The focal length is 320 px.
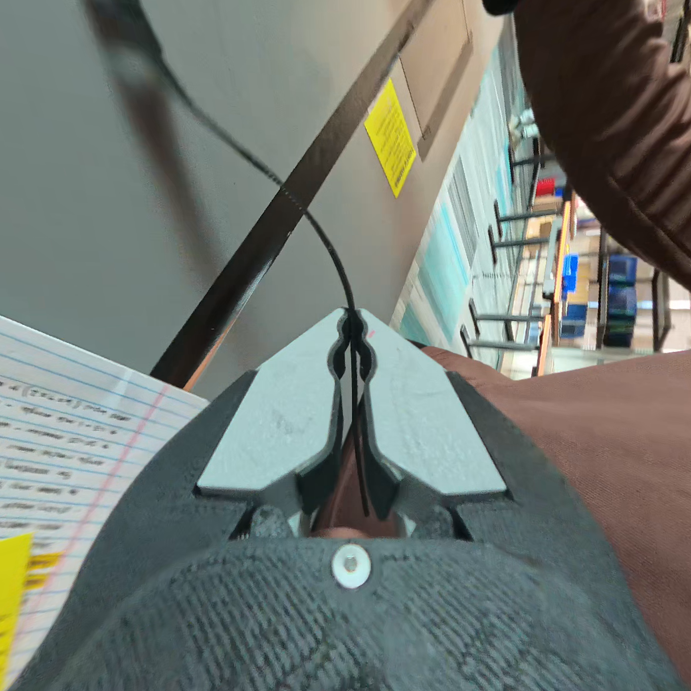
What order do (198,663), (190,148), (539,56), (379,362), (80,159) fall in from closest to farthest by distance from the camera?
(198,663) → (379,362) → (80,159) → (190,148) → (539,56)

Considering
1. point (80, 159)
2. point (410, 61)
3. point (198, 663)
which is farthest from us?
point (410, 61)

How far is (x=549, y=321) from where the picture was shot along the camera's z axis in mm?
2526

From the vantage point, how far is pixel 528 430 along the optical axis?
0.698 feet

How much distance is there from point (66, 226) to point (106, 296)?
29 mm

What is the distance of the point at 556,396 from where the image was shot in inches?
9.26

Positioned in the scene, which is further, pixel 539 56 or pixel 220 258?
pixel 539 56

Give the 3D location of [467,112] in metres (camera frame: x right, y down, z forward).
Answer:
(0.193, -0.366, 0.493)

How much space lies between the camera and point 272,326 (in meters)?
0.217

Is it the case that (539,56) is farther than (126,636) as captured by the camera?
Yes

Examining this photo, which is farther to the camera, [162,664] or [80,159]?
[80,159]

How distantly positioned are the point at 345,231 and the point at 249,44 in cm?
12.8

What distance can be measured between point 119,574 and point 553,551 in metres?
0.072

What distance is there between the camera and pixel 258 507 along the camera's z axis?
63 mm

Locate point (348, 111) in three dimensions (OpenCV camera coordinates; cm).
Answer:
(0.3, -19.3, 26.1)

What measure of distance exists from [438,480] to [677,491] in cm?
17.9

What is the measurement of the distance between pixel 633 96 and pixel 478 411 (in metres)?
0.339

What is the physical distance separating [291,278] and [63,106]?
13.1cm

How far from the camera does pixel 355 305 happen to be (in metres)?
0.293

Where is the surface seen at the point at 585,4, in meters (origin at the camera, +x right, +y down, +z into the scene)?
(0.180, -0.255, 0.231)

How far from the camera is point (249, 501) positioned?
0.064m

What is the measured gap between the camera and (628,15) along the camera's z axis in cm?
22.7

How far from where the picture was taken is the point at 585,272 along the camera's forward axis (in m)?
4.587
